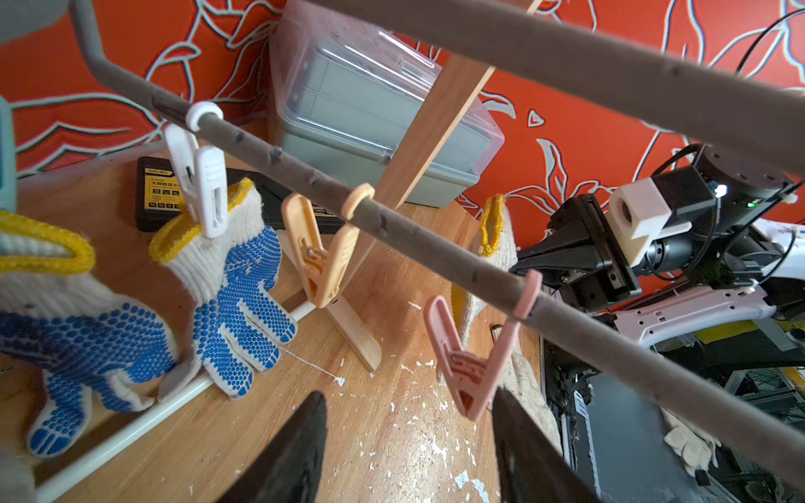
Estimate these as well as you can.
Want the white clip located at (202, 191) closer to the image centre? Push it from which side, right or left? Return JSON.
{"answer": "left"}
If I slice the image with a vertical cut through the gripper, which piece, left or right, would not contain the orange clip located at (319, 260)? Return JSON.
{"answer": "right"}
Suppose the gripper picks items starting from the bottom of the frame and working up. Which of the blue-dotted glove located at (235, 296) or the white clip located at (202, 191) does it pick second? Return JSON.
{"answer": "the white clip"}
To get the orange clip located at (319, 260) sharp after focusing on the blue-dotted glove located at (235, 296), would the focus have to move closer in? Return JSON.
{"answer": "yes"}
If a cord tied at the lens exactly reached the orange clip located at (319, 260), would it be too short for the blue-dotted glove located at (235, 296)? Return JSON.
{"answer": "yes"}
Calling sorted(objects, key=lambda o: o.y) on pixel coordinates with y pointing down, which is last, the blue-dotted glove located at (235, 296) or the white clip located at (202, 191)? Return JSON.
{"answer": "the blue-dotted glove"}
